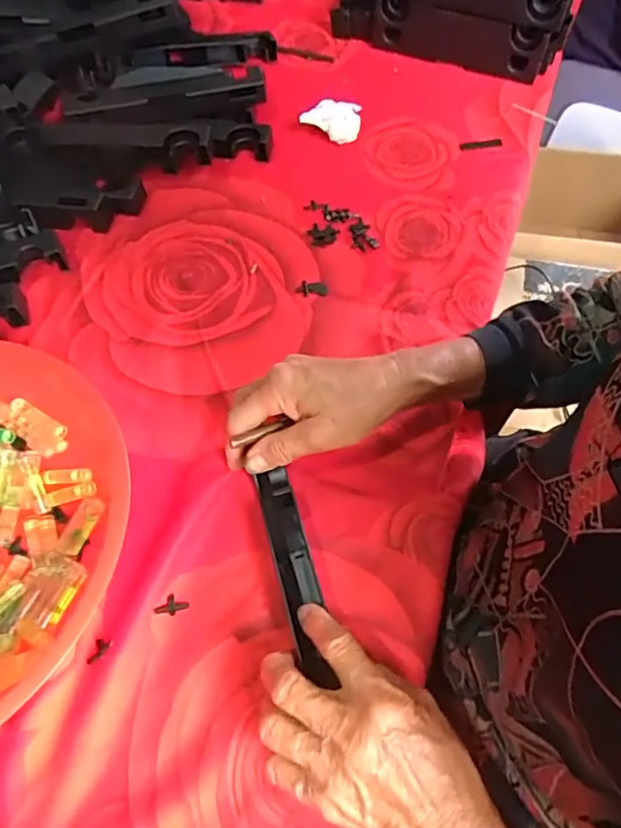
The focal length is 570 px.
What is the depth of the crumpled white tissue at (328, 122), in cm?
59.2
